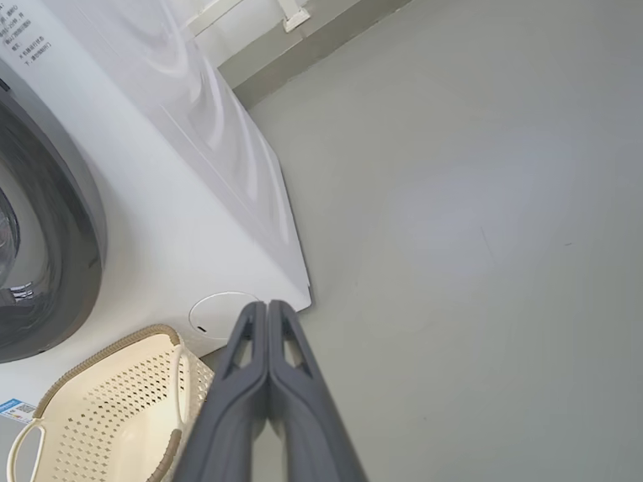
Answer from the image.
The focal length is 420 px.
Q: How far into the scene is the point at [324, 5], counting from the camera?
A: 1071 millimeters
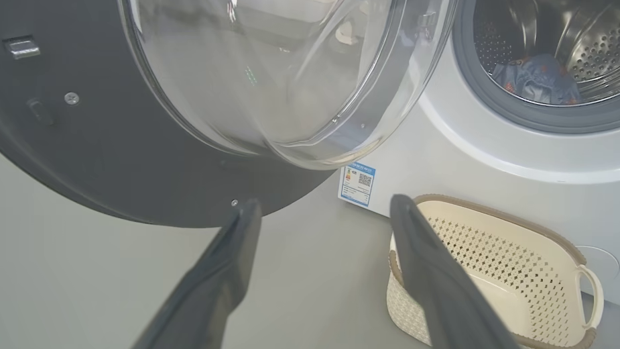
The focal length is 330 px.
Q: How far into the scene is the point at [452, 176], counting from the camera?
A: 540 millimeters
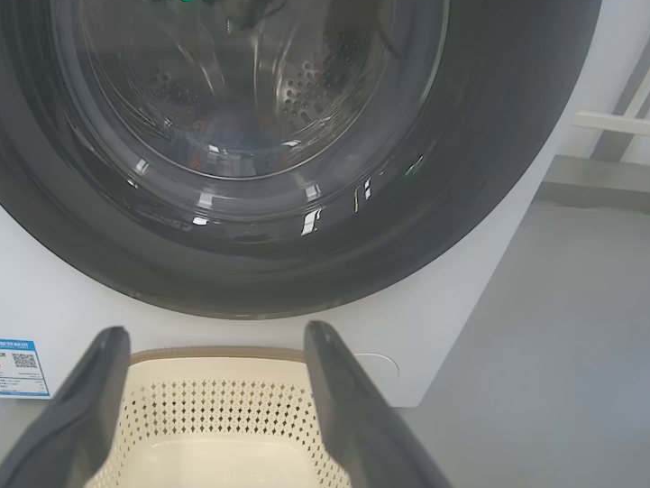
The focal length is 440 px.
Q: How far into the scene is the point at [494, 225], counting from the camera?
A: 475 millimeters
